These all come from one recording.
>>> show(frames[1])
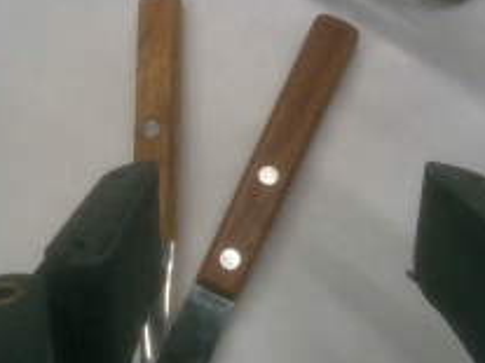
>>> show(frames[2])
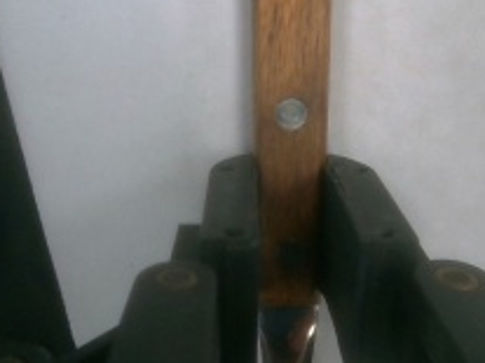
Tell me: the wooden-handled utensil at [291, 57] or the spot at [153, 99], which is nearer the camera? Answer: The wooden-handled utensil at [291, 57].
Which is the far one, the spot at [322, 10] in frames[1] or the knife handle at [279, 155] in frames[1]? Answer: The spot at [322, 10] in frames[1].
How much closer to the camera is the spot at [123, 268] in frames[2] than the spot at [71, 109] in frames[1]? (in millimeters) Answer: 76 mm.
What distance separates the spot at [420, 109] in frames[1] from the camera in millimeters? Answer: 164 mm.
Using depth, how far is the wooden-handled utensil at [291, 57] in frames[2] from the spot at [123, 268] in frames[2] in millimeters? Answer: 61 mm.
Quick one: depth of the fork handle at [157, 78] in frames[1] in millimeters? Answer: 173 mm.
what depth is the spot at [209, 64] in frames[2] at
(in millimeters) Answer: 108 mm.
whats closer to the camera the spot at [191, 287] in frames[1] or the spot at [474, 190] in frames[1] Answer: The spot at [474, 190] in frames[1].
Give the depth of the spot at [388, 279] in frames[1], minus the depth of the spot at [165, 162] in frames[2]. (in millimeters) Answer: 36 mm.
